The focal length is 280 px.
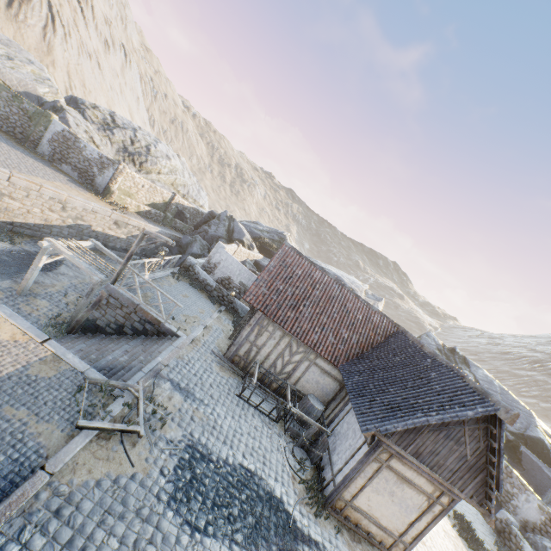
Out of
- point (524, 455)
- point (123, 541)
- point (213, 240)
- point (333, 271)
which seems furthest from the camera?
point (333, 271)

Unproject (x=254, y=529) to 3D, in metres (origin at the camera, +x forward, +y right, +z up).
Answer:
(6.85, -0.52, -6.31)

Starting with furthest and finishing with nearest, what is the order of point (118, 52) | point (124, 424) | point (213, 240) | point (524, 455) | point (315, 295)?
point (118, 52)
point (213, 240)
point (524, 455)
point (315, 295)
point (124, 424)

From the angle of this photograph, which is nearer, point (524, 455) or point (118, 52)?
point (524, 455)

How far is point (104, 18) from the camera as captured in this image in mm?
67875

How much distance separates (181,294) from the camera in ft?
52.8

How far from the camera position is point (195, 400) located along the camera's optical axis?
9383 millimetres

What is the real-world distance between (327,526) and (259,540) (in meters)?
2.82

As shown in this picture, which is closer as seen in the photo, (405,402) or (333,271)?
(405,402)

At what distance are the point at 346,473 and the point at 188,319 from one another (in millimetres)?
9377

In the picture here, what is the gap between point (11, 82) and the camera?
22.6 meters

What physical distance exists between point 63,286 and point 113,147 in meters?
18.9

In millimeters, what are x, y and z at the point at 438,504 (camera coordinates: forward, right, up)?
(8562, 5071, -7104)

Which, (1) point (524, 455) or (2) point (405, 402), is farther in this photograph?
(1) point (524, 455)

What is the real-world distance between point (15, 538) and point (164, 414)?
3.88 meters

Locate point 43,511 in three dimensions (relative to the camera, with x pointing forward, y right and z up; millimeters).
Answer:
(4766, -4014, -4088)

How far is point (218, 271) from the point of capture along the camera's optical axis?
19.2 m

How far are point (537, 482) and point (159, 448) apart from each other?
24166 mm

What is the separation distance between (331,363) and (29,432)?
10254 mm

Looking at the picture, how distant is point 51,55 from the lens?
41375mm

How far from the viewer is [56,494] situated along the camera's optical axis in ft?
16.6

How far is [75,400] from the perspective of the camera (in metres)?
6.81

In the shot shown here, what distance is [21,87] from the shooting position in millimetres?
23156
